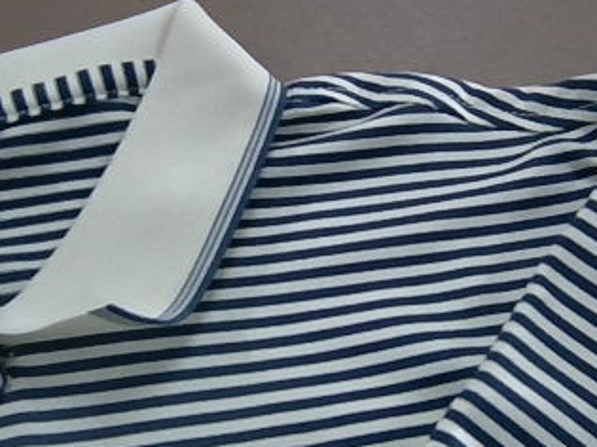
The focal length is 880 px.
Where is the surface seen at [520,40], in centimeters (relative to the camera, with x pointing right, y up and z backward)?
(7.3, 6.1, -29.1)

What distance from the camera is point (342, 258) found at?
0.251m

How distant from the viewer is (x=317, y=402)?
229mm

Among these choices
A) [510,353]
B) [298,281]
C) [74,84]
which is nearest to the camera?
[510,353]

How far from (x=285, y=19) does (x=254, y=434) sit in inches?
5.62

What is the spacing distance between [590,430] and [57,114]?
176mm

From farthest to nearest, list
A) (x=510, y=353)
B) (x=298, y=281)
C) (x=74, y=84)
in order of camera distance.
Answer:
(x=74, y=84)
(x=298, y=281)
(x=510, y=353)

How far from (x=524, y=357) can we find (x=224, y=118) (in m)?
0.110

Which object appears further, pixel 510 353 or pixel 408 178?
pixel 408 178

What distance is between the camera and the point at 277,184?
0.858 ft

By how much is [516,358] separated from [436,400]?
2.4 centimetres

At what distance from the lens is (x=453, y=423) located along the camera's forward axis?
0.220 meters

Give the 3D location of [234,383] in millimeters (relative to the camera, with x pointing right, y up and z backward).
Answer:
(-17, -43, -233)

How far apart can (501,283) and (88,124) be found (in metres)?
0.131

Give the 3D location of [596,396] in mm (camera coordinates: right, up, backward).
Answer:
(76, -45, -220)

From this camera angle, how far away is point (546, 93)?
0.273 m

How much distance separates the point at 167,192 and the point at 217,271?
0.088ft

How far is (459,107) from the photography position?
0.272 m

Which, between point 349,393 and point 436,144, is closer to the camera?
point 349,393

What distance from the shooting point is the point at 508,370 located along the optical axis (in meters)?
0.225

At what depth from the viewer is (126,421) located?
0.228 meters

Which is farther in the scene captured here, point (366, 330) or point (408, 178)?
point (408, 178)

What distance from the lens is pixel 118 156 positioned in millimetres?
259
